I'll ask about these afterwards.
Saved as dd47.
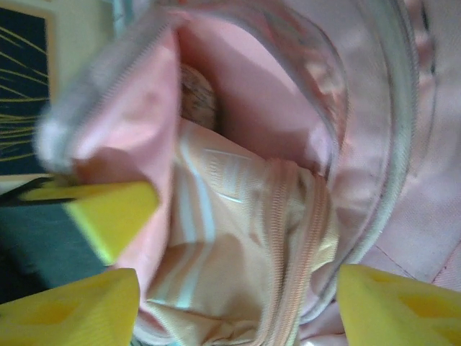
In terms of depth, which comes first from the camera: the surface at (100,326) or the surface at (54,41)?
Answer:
That would be the surface at (100,326).
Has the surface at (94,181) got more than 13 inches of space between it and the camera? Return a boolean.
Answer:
false
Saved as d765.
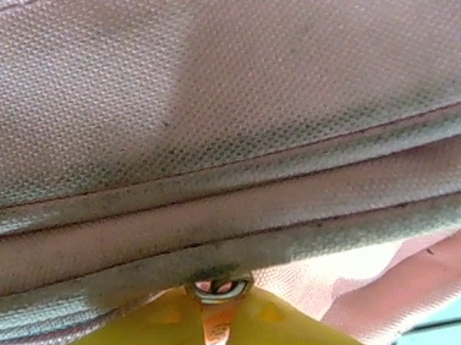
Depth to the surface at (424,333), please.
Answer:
The surface at (424,333) sits about 12.0 inches away.
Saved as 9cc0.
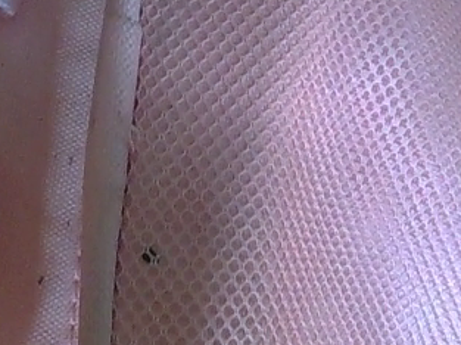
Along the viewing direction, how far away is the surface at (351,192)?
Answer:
Estimated at 4.0 inches.
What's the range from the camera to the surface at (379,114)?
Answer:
I'd estimate 4.1 inches.
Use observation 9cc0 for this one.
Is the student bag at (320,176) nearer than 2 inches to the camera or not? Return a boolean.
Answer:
false
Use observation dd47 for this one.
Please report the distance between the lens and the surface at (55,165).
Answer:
About 5.1 inches.
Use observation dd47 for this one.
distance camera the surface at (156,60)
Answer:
Roughly 4.7 inches from the viewpoint.
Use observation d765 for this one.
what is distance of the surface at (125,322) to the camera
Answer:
Approximately 3.1 inches.
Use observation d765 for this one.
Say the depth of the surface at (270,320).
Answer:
Close to 3.2 inches.
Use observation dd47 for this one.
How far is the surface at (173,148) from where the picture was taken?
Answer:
The camera is 5.8 inches from the surface at (173,148).
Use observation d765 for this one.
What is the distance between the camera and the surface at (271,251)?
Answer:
About 3.4 inches from the camera.
